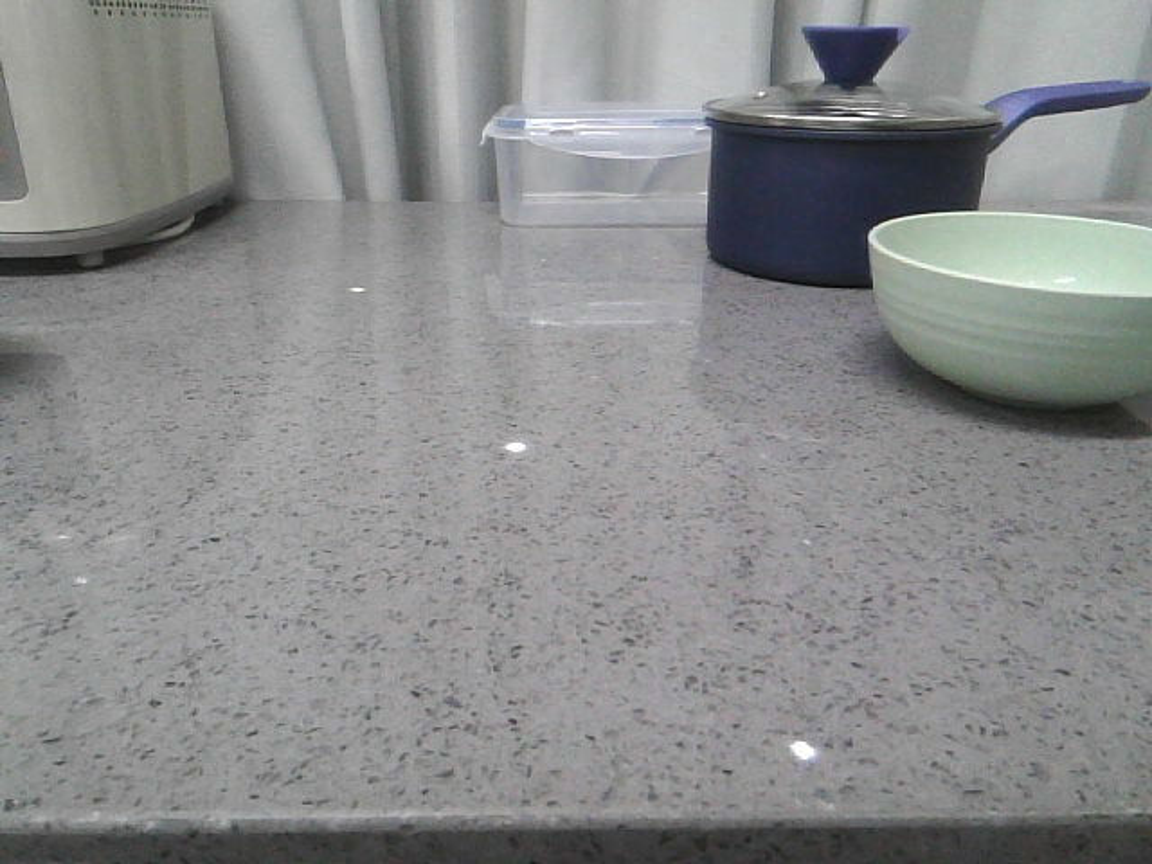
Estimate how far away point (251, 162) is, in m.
0.738
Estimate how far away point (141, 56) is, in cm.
54.1
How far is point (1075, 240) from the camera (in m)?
0.394
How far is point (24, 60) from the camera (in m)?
0.471
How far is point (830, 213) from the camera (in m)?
0.481
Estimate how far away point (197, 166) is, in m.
0.624
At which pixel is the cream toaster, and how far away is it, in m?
(116, 132), 0.519 m
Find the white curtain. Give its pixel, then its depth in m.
(332, 99), 0.788 m
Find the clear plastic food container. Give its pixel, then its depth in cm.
(526, 135), 61.9 cm
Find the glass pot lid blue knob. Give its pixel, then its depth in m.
(855, 54), 0.502 m
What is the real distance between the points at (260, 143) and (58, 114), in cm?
25.3
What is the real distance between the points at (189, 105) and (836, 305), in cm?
45.0
